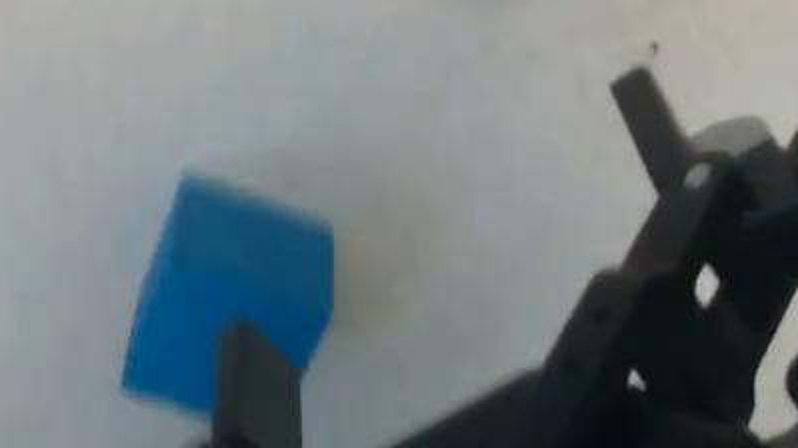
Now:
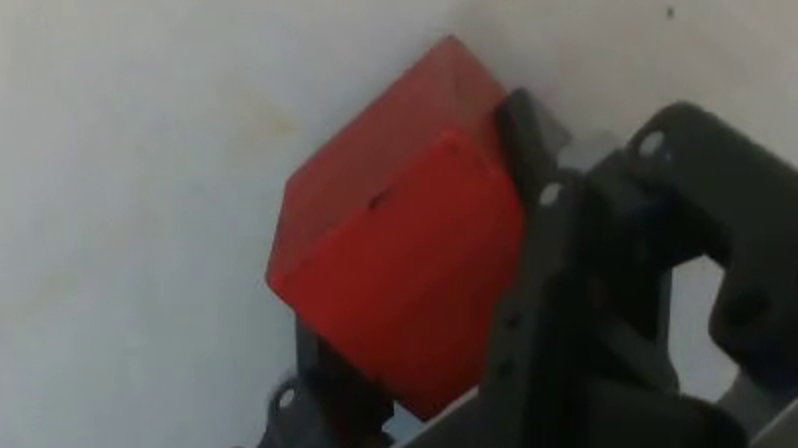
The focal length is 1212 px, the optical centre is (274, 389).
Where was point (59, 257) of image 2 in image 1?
out of view
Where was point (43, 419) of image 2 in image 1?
[88, 75]
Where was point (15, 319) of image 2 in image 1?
out of view
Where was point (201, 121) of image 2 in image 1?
out of view
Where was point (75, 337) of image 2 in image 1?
out of view
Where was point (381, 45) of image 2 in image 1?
out of view
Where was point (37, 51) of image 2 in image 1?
out of view
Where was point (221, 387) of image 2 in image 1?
[285, 64]
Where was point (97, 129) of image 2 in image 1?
out of view
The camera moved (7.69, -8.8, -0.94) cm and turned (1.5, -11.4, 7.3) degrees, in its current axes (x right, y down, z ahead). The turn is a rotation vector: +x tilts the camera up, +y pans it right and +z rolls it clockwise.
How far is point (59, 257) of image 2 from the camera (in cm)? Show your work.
In image 1: out of view, so can't triangulate
Estimated depth ≈ 33.6 cm
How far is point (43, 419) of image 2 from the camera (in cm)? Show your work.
In image 1: (88, 75)
Lens distortion: small
Corrected for the turn = (88, 75) rotated by (-1.5, 11.4, -7.3) degrees = (295, 123)
Disparity in y = 123 - 419 = -296 px
Pixels from centre = 123 - 389 = -266 px
Depth = (focal length · move down - pixels from centre · move ahead) / disparity = (1212 · (-8.8) - (-266) · (-0.94)) / (-296) = (-10665.6 - 250.04) / (-296) = -10915.64 / (-296) = 36.9 cm
